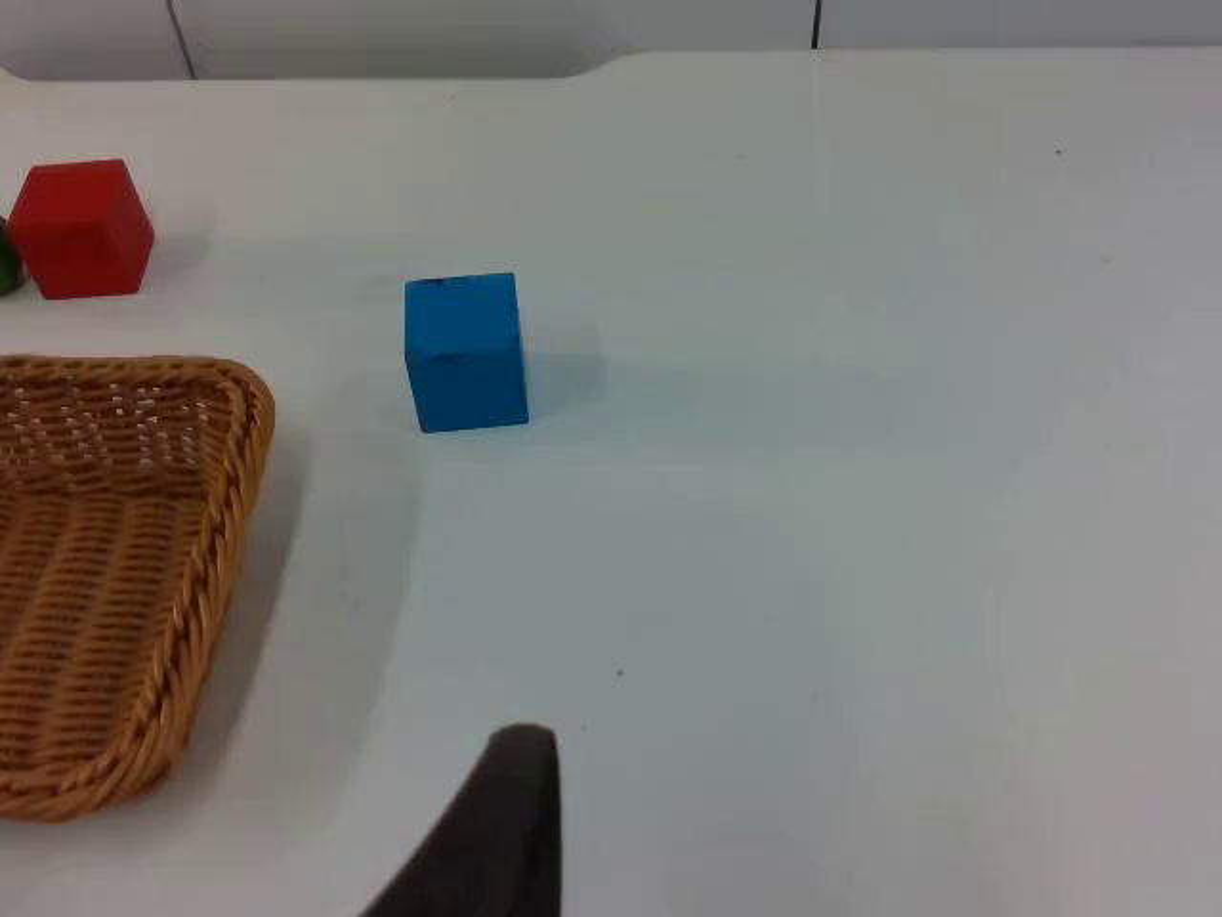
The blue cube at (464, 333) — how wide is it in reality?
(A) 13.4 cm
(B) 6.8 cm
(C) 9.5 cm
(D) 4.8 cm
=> D
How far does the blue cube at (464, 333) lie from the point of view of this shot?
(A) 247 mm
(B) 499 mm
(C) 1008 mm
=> B
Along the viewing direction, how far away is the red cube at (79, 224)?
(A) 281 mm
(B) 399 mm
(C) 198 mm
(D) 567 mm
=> D
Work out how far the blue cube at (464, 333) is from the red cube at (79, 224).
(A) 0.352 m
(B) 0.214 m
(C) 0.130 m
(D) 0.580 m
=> B
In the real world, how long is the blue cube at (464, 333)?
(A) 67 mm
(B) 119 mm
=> A
